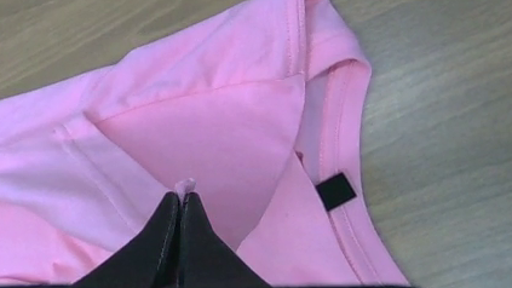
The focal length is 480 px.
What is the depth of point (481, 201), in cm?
24.5
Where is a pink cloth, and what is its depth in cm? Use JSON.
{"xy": [23, 188], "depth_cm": 30.3}
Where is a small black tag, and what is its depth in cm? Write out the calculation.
Location: (335, 190)
Edge pixels: (321, 199), (348, 184)
Span in pixels = √((348 - 321)² + (199 - 184)²) = 31 px
Physical span ≈ 1.7 cm
Distance = focal length · physical span / span in pixels = 480 · 1.7 / 31 = 26.3 cm
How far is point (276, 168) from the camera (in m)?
0.271
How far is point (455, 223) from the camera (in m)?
0.248
